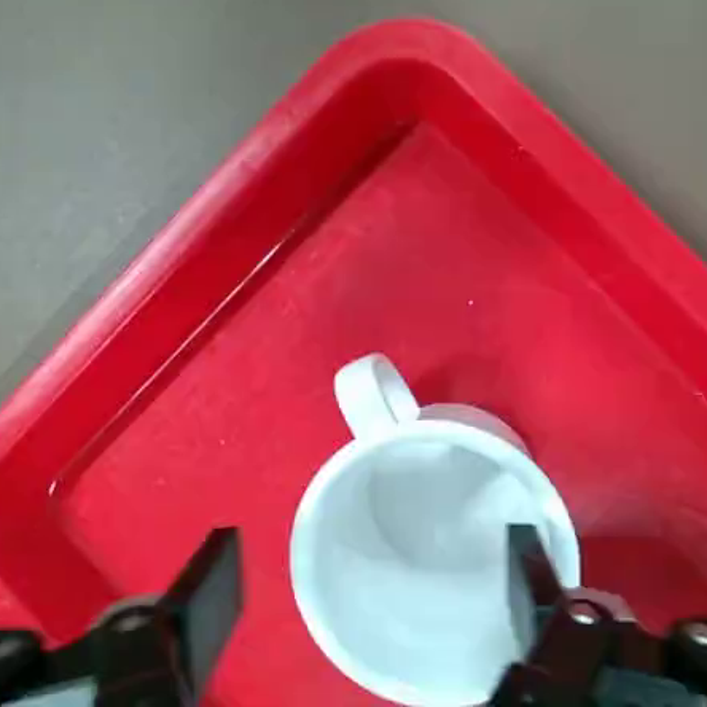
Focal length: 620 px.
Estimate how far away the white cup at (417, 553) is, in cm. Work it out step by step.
Physical size ≈ 9.2 cm
Endpoints: (350, 677), (491, 419)
Apparent size = √((491 − 350)² + (677 − 419)²) = 294 px
Depth = focal length × physical size / apparent size = 620 × 9.2 / 294 = 19.4 cm
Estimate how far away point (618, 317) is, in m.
0.217
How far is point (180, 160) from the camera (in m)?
0.239
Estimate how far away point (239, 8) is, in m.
0.234
